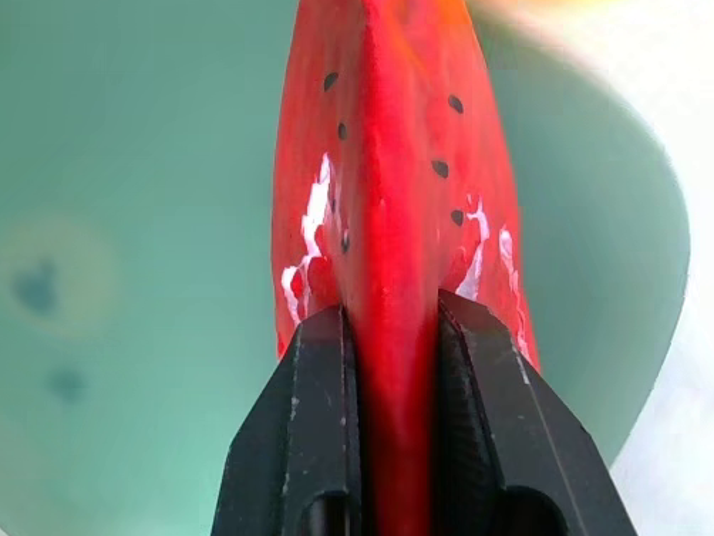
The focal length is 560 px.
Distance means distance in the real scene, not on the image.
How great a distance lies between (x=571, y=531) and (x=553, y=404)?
0.047 ft

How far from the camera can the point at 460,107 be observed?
0.089m

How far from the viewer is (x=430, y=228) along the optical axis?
7.5cm

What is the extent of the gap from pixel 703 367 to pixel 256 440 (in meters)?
0.153

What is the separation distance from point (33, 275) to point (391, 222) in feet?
0.513

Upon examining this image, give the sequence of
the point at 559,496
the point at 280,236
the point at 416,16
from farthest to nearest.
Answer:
the point at 280,236 > the point at 416,16 > the point at 559,496

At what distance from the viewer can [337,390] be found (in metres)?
0.064

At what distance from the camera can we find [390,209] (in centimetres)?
7.0

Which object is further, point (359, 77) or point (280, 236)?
point (280, 236)

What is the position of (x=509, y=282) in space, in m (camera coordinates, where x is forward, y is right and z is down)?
(0.129, 0.034, 0.003)

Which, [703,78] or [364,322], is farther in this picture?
[703,78]

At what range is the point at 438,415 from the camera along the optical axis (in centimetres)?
7.1

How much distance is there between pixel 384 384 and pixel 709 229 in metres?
0.147

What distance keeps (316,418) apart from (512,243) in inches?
3.35

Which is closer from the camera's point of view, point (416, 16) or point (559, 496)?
point (559, 496)

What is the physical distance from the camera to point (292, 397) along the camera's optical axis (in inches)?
2.50

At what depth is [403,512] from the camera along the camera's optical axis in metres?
0.065

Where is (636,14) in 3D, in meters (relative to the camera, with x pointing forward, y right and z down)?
(0.186, 0.091, -0.083)

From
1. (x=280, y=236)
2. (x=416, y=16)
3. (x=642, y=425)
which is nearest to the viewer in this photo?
(x=416, y=16)

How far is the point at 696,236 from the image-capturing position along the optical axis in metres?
0.171

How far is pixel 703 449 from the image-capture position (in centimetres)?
16.3

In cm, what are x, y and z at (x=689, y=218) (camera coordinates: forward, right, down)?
(17.2, 9.9, -1.5)
